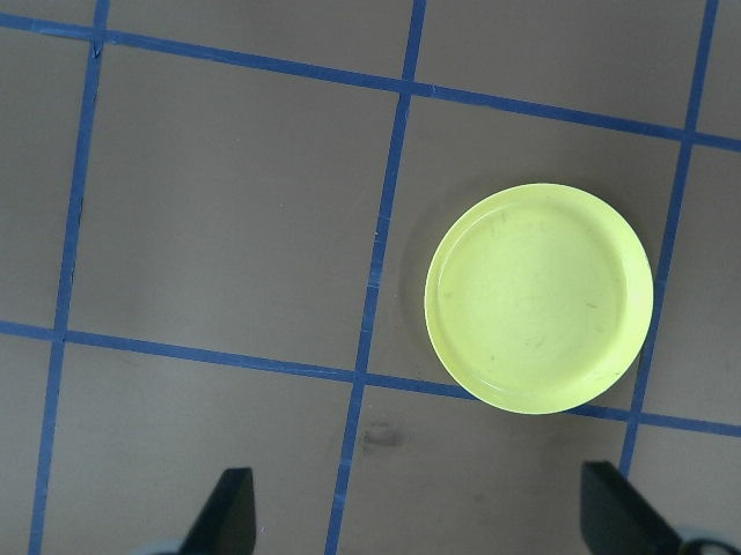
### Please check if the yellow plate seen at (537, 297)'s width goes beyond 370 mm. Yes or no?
no

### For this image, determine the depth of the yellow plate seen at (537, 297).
~43.9 cm

